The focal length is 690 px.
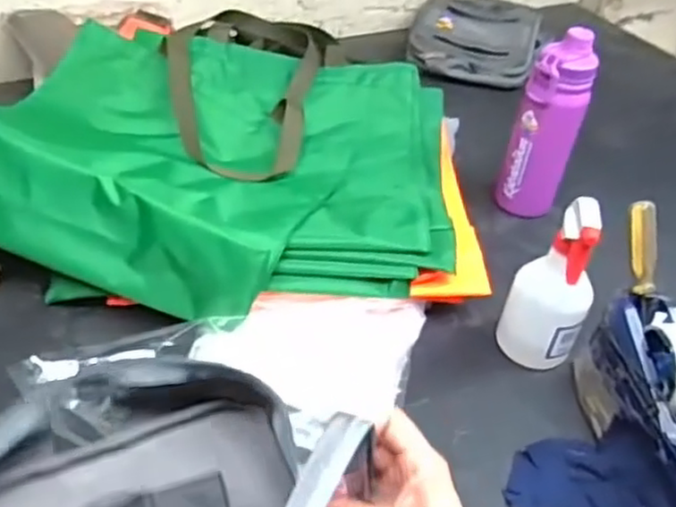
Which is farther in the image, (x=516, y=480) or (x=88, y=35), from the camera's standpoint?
(x=88, y=35)

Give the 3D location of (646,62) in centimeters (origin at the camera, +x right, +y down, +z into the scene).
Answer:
(51.5, -31.5, 117.6)

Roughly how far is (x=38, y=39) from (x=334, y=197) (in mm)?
519

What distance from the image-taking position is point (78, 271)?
67.9 cm

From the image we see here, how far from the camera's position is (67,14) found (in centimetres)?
108.5

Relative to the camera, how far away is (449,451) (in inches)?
24.60

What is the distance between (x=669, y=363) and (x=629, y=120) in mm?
699

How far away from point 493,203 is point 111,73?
0.520m

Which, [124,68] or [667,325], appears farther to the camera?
[124,68]

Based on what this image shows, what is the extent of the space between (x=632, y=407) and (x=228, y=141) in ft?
1.782

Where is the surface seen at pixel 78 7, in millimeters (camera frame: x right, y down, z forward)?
(-395, -370, 1091)

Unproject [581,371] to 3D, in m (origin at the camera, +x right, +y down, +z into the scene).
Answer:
(0.249, 0.122, 0.692)

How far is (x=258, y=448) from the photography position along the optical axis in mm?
493

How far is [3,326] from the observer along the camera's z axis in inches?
27.67

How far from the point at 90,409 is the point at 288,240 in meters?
0.301

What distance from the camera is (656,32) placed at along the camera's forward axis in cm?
166.2

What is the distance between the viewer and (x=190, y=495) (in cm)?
42.8

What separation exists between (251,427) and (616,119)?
93.9 centimetres

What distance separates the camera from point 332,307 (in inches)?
28.94

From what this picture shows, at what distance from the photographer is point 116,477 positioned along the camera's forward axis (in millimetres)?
450
